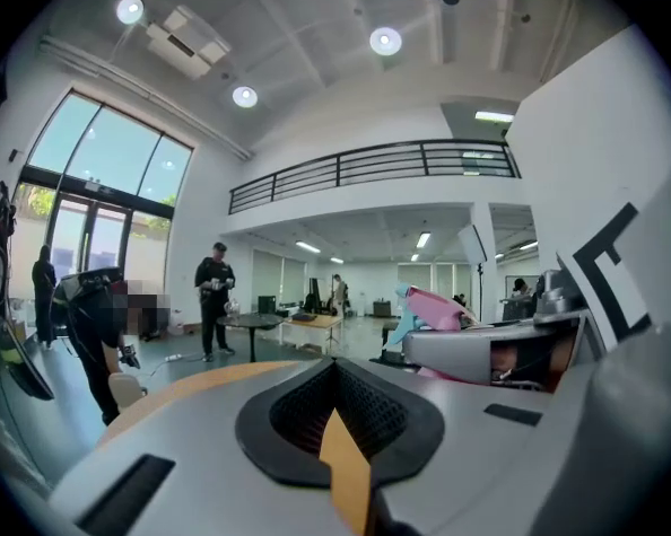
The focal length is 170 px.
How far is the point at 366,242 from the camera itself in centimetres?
442.6

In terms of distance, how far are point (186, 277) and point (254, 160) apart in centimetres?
311.5

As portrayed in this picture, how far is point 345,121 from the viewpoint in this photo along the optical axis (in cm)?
278.2

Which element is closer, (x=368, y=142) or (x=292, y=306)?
(x=368, y=142)

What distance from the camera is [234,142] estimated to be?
10.387 feet

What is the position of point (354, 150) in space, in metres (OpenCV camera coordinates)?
(0.312, -1.963, 2.532)

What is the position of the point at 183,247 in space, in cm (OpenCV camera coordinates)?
(-303.7, -43.3, 273.9)

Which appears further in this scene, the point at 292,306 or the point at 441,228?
the point at 292,306

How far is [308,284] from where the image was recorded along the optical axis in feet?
23.515

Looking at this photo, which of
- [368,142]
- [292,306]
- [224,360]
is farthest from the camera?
[292,306]

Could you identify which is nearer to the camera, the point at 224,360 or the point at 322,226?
the point at 224,360

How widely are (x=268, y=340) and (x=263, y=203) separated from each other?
107.49 inches

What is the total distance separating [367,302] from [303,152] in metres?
5.508

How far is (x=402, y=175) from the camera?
91.04 inches

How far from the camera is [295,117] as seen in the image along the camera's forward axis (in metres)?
3.120

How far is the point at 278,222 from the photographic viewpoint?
289.3 centimetres

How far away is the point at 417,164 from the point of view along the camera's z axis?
2.224 metres

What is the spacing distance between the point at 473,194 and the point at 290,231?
3.633 m

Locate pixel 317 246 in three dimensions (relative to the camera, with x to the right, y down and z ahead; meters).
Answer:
(-0.516, -0.635, 4.990)

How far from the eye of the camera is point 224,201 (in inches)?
138.14

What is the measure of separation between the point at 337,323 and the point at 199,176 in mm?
4285

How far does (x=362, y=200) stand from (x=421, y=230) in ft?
5.804

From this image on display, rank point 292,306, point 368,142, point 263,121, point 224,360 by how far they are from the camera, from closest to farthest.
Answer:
point 224,360, point 368,142, point 263,121, point 292,306
